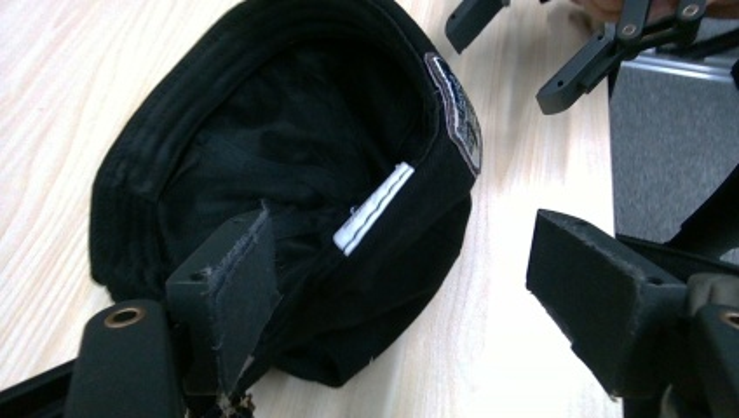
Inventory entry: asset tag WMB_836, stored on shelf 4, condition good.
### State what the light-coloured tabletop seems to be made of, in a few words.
Light wood or wood laminate

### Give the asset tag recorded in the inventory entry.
The asset tag is WMB_836.

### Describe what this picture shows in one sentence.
A black fabric hat with a small white strip on it lies on a pale wood-grain table, with black gripper parts reaching in from the edges.

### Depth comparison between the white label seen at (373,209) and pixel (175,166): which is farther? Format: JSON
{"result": "pixel (175,166)"}

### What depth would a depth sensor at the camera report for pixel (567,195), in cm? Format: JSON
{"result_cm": 22.7}

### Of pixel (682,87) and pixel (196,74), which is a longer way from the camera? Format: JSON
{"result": "pixel (682,87)"}

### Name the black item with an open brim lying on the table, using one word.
Hat

